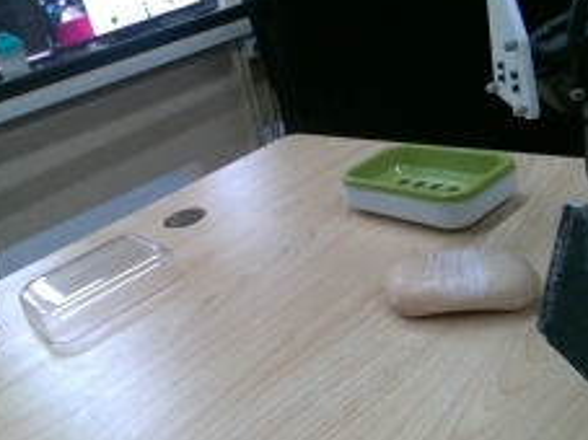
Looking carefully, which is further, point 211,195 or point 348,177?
point 211,195

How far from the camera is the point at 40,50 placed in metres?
1.675

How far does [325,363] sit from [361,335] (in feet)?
0.109

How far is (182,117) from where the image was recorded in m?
1.710

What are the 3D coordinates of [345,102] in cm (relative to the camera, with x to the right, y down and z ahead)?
(11.1, -26.7, 130.2)

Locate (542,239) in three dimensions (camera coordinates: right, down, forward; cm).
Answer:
(17.8, 1.4, 44.2)

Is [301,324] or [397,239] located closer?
[301,324]

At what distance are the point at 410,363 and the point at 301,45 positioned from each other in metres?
1.131

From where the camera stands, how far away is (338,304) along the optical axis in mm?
416

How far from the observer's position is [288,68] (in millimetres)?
1441

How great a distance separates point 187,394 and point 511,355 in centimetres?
19.4

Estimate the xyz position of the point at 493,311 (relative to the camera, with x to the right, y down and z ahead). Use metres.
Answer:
(0.123, 0.058, 0.379)

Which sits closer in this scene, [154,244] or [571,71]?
[571,71]

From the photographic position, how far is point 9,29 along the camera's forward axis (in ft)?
5.257

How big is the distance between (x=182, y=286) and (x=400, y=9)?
0.807 m

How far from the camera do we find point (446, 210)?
0.462m

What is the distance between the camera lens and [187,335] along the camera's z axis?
41.4 centimetres

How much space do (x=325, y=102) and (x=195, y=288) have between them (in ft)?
3.187

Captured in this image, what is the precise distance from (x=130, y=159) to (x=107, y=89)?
0.216 meters

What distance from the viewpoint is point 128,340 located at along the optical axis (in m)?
0.423

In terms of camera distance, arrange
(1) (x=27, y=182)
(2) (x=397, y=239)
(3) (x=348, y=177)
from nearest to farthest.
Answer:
(2) (x=397, y=239), (3) (x=348, y=177), (1) (x=27, y=182)

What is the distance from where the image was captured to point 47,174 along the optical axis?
4.891 ft

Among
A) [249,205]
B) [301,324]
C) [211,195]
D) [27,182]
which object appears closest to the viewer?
[301,324]
